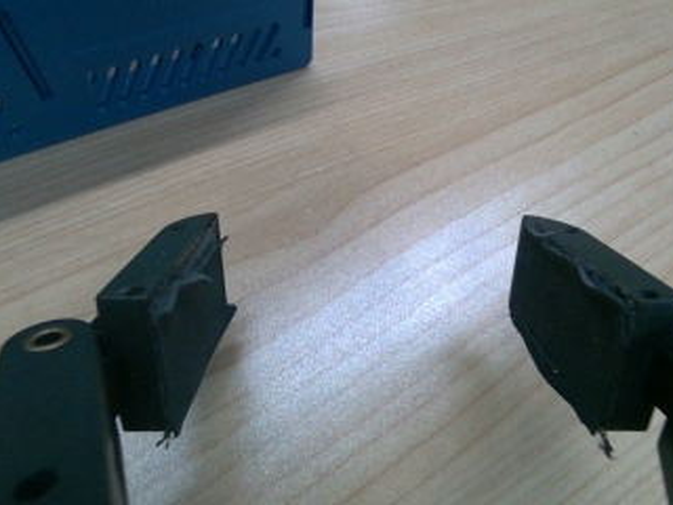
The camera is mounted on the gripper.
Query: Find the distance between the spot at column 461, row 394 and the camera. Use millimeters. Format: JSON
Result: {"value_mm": 108}
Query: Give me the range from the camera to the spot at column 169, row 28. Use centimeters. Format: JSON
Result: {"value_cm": 13.2}
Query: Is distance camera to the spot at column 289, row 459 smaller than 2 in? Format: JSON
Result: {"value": false}
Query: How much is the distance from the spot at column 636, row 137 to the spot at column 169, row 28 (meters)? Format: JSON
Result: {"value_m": 0.158}
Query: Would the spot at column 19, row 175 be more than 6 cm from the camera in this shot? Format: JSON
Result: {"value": true}
